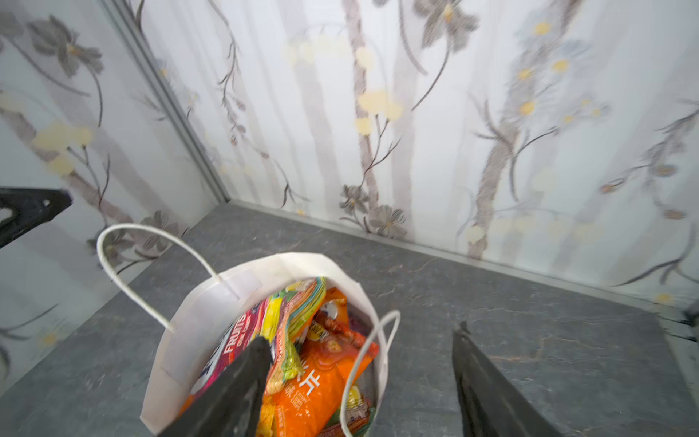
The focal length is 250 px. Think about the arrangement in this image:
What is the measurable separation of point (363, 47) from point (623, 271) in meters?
0.626

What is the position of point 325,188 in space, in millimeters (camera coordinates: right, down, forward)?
(-89, -55, 664)

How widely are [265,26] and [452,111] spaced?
379 mm

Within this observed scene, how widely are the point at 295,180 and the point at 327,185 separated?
0.337 feet

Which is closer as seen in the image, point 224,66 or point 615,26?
point 615,26

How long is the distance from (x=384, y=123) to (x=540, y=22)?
0.855 ft

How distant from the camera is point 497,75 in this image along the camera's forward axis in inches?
14.83

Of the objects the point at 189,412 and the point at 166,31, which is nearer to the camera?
the point at 189,412

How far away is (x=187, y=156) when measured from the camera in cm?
74.4

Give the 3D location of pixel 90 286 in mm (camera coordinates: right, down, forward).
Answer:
(-648, 172, 595)

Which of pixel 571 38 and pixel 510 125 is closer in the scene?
pixel 571 38

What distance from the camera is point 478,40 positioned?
14.21 inches

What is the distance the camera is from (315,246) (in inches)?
25.53

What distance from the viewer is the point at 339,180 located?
628mm

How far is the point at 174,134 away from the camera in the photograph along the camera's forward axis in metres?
0.700

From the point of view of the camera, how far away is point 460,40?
368 mm

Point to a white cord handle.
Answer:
(352, 374)

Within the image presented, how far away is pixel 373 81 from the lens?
1.487 feet

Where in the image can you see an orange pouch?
(317, 381)
